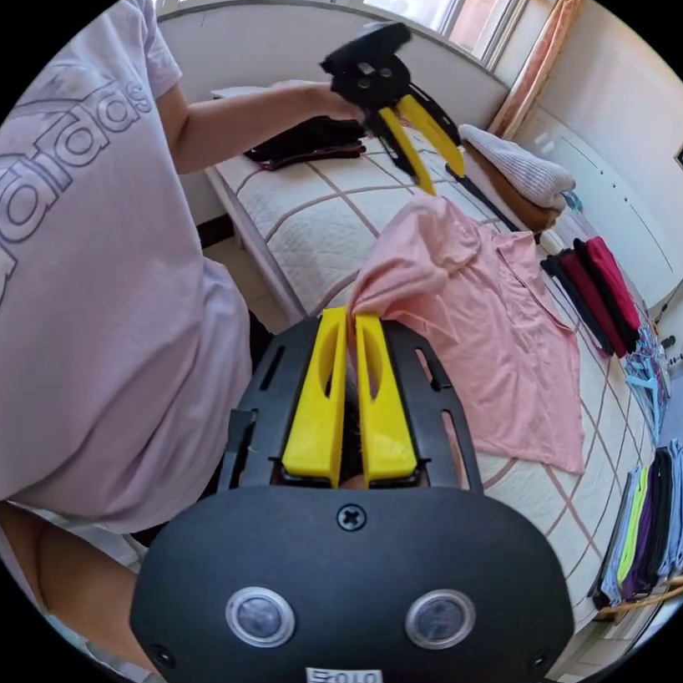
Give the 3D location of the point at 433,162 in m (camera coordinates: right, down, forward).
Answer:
(0.321, -0.645, 0.656)

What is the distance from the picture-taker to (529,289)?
0.436 meters

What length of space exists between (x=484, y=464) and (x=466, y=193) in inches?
29.74

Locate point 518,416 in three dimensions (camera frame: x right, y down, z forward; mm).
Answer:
(290, 124, 307)

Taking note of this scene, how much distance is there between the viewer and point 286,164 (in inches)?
19.21

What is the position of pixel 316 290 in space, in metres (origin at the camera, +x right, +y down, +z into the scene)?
(-0.044, -0.091, 0.408)

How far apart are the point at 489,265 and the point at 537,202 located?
1.056ft

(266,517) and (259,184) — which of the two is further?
(259,184)

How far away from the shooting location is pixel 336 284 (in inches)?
15.30

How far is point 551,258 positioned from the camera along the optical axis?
0.493 metres

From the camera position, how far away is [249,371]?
0.299 m

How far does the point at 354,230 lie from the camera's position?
418 millimetres

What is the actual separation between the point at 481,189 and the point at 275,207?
2.058 ft

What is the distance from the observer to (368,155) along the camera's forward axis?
23.28 inches

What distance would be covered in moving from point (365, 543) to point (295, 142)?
0.670 m

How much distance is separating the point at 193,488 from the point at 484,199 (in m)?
0.953

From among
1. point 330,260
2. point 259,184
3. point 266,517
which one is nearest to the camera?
point 266,517

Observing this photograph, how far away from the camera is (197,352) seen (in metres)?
0.222

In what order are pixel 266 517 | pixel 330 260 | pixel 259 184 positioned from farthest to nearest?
pixel 259 184
pixel 330 260
pixel 266 517

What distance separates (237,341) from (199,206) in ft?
3.680

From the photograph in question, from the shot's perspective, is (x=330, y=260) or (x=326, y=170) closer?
(x=330, y=260)

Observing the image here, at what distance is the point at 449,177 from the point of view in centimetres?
62.2
